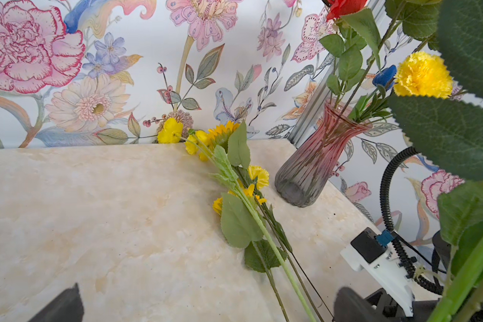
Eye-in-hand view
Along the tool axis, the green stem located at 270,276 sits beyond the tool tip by 8.3 in.
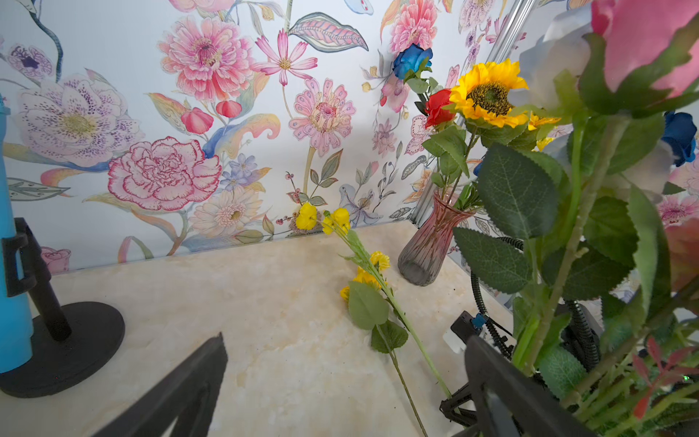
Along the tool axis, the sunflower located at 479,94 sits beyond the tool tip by 10.2 in.
